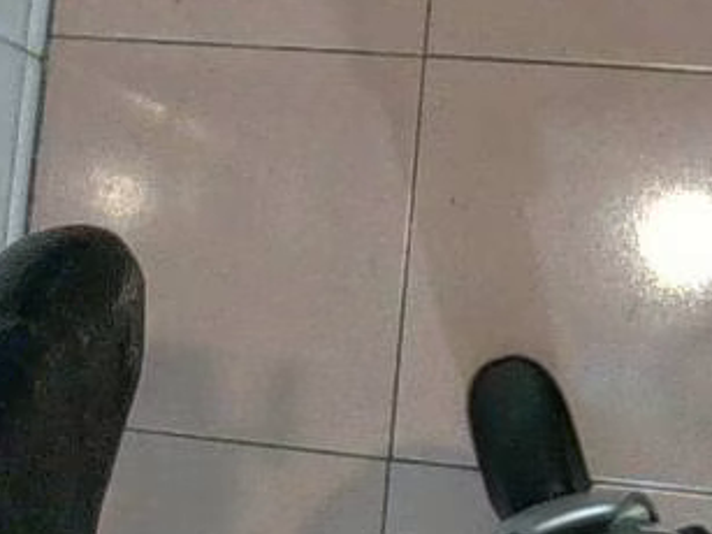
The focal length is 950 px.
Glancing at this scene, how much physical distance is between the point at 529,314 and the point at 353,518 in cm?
19.2

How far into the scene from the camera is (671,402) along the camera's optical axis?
63.6cm

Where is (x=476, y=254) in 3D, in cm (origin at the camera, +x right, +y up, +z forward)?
(8.6, 1.0, 66.8)

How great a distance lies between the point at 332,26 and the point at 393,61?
5.2cm

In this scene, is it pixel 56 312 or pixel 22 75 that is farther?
pixel 22 75

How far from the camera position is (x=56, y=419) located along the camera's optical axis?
77mm

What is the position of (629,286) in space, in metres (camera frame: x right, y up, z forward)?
(0.189, -0.013, 0.649)

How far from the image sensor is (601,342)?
2.126ft

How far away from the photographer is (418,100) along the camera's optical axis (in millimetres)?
677

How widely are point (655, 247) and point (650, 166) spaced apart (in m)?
0.056

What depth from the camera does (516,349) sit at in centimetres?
66.3

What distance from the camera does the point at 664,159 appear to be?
0.646 metres

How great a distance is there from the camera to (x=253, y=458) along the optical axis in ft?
2.285

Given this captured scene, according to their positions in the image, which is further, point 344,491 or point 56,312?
point 344,491

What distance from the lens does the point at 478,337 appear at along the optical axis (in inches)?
26.29

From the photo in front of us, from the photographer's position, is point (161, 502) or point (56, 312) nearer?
point (56, 312)

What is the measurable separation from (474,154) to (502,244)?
6.7cm

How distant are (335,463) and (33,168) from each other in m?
0.310

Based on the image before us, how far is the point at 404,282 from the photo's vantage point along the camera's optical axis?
2.216 feet

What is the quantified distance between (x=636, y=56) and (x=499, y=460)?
0.292 metres

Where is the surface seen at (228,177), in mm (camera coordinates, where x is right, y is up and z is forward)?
(-93, 66, 700)
